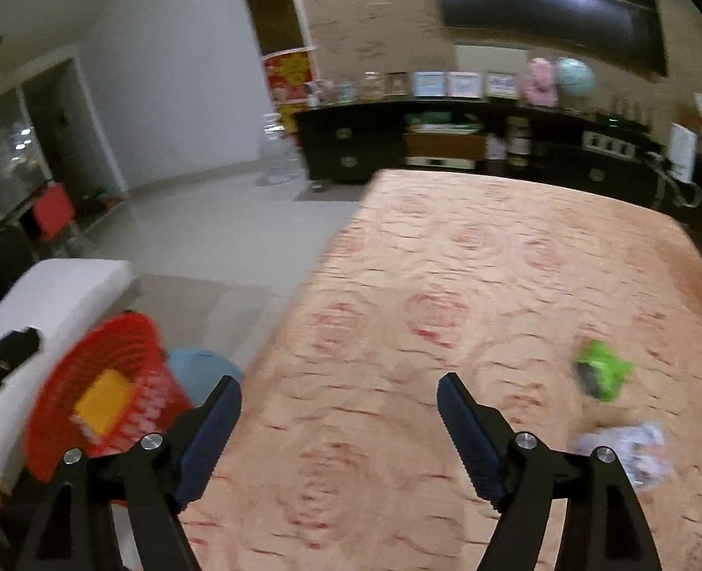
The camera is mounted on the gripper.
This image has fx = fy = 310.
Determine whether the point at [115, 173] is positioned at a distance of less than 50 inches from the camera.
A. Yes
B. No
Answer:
B. No
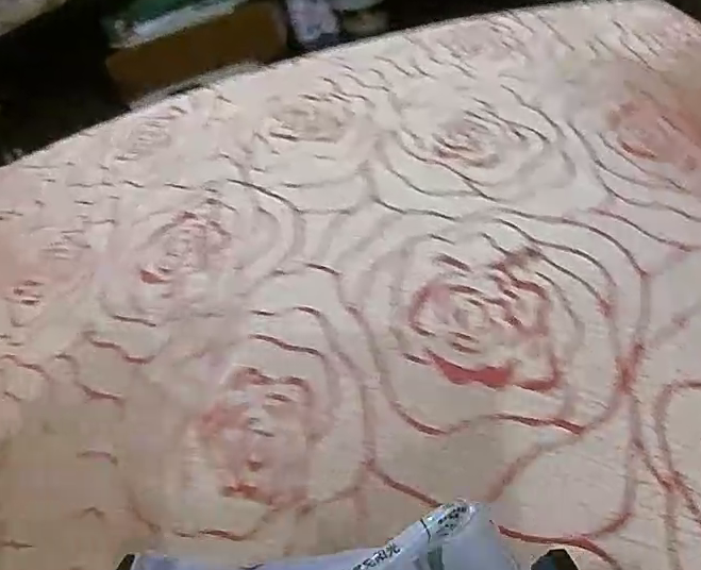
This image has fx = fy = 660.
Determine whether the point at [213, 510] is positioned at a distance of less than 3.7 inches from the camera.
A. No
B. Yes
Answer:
A. No
